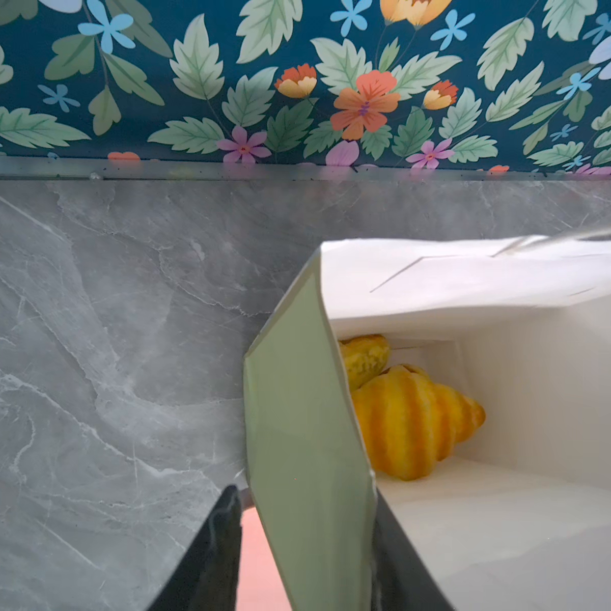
Check whether the ridged croissant at <415, 416> sits less than 43 centimeters away from the jaw tips.
a) No b) Yes
-> b
